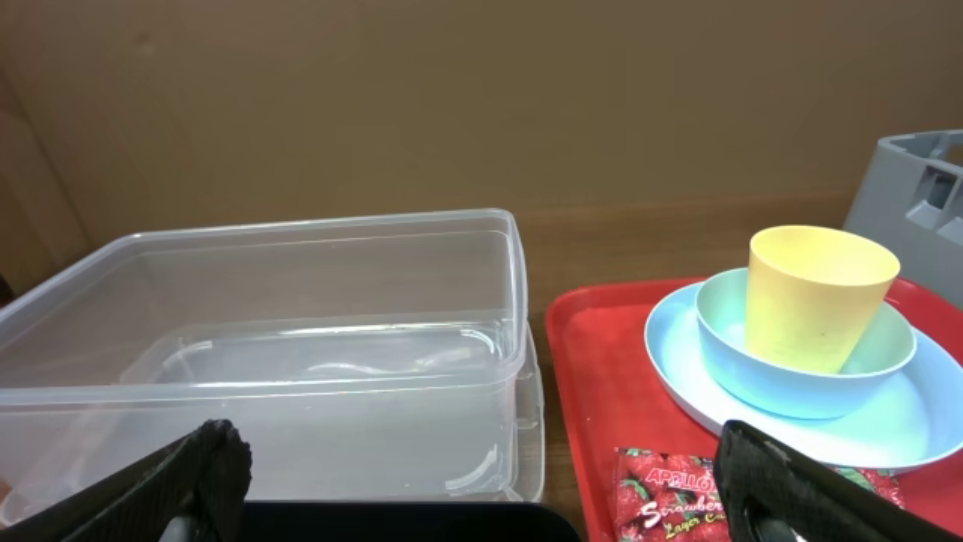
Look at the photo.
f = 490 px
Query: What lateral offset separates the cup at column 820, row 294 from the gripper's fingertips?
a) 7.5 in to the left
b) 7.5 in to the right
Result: b
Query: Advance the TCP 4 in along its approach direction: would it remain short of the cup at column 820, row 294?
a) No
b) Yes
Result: b
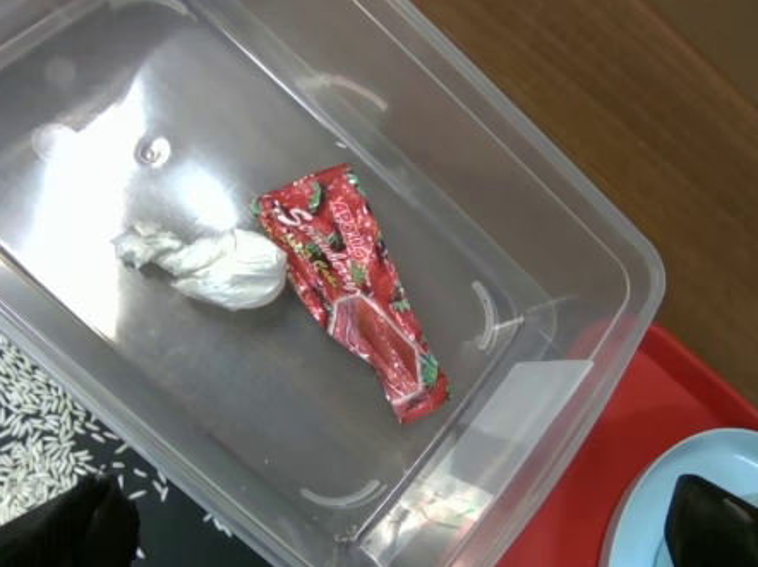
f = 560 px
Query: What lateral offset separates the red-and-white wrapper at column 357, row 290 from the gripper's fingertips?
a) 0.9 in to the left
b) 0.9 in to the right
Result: a
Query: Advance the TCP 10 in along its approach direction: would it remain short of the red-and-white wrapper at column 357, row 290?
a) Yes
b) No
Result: b
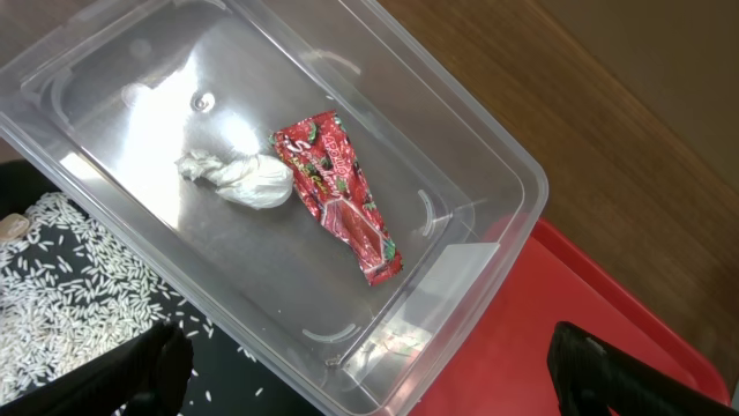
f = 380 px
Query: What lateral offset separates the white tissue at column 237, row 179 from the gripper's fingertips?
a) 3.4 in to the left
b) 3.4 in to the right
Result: a
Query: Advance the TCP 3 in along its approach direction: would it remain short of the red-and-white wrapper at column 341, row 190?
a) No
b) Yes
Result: b
